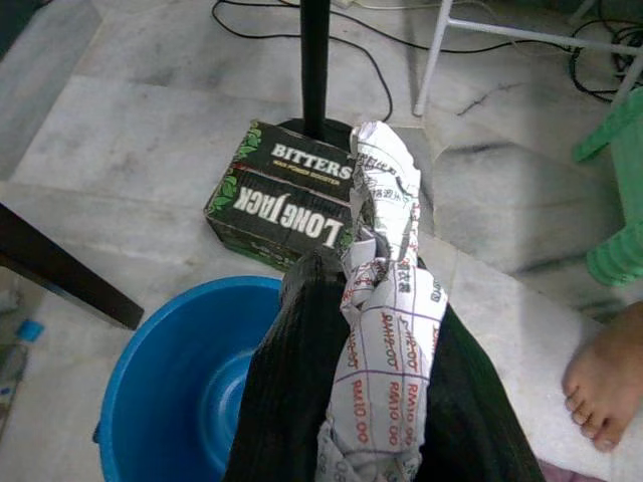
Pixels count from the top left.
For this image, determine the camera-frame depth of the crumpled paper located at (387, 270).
about 64 millimeters
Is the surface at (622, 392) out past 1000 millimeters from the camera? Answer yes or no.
no
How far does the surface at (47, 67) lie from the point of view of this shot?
about 867 millimeters
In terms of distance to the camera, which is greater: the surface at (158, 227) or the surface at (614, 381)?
the surface at (158, 227)
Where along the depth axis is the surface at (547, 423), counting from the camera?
about 625 millimeters
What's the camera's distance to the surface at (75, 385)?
about 622 millimeters
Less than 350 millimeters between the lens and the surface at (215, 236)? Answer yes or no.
no
